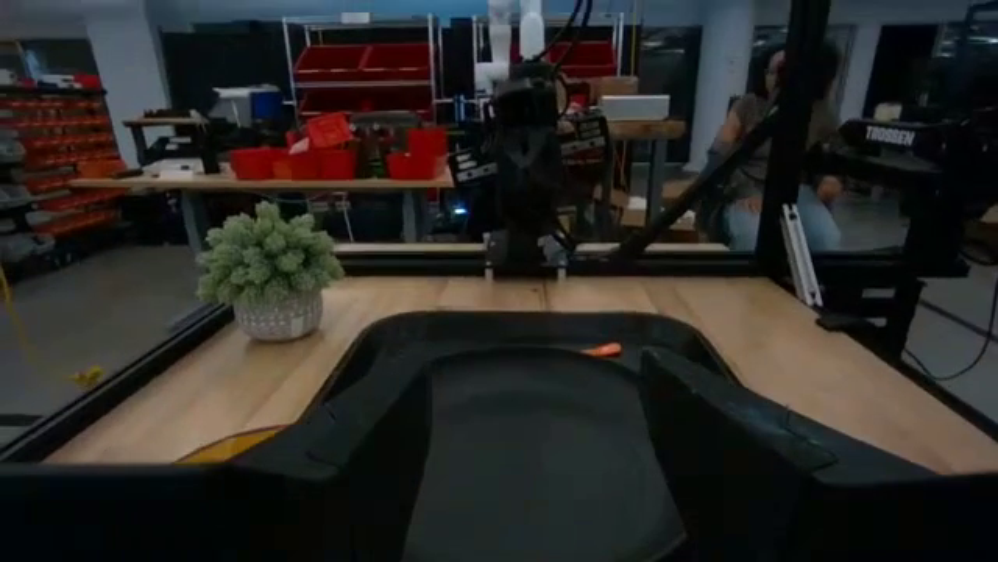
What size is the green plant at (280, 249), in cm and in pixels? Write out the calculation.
Physical size ≈ 13.1 cm
Edge pixels: (202, 276), (324, 234)
Size in pixels = √((324 − 202)² + (276 − 234)²) = 129 px
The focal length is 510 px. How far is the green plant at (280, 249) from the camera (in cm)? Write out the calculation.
Depth = focal length × physical size / size in pixels = 510 × 13.1 / 129 = 51.8 cm
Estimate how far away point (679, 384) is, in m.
0.088
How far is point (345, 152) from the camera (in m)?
2.214
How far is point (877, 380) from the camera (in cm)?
47.2
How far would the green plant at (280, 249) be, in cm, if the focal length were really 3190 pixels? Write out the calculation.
Depth = focal length × physical size / size in pixels = 3190 × 13.1 / 129 = 323.9 cm
